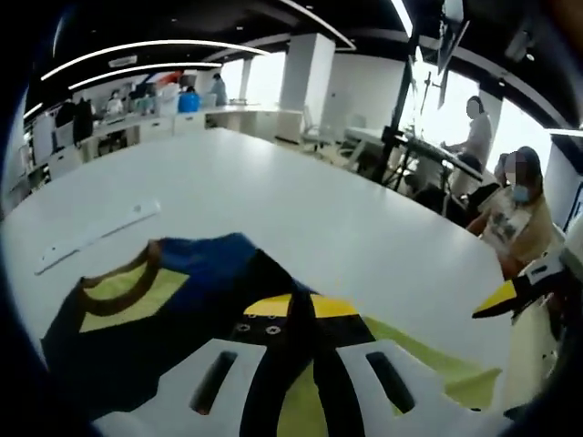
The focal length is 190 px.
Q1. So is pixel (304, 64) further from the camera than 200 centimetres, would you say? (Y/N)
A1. Y

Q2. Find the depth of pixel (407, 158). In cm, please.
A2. about 138.1 centimetres

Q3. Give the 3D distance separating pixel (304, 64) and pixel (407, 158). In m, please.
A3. about 3.076 metres

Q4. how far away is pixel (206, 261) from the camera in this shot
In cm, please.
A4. about 18.2 centimetres

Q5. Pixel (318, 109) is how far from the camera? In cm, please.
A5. about 364.7 centimetres

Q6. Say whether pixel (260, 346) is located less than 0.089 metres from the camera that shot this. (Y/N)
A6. Y

